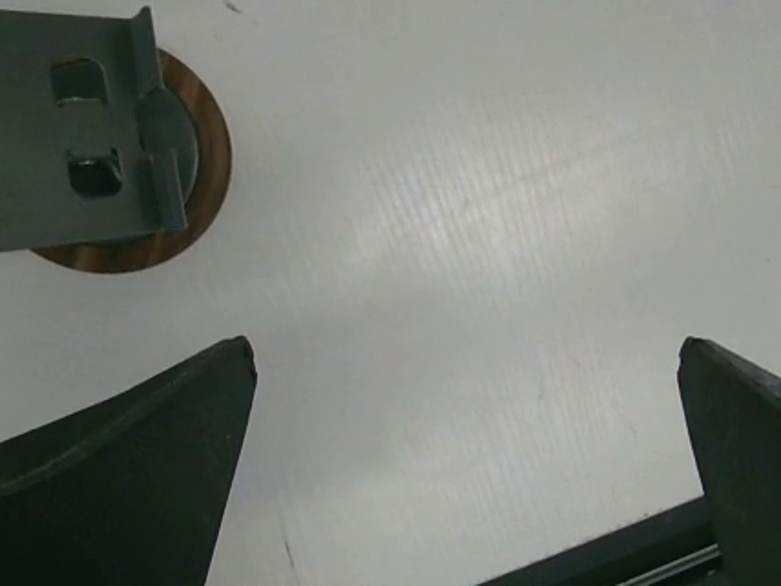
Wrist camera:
(1) If air were blown at the wooden disc from the photo's middle outward, which way would the wooden disc be pushed, left or right?
Solution: left
(2) Seen from the camera, would moving rightward make the gripper's sideways miss of the wooden disc worse?
Solution: yes
